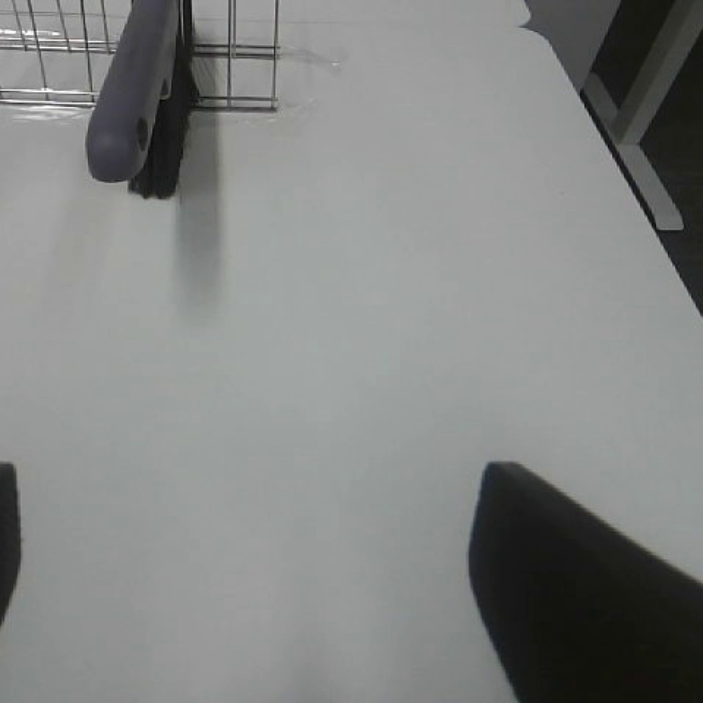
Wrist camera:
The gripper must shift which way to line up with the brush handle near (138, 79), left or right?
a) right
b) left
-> b
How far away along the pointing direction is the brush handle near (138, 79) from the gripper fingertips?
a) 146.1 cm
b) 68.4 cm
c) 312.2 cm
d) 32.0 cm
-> d
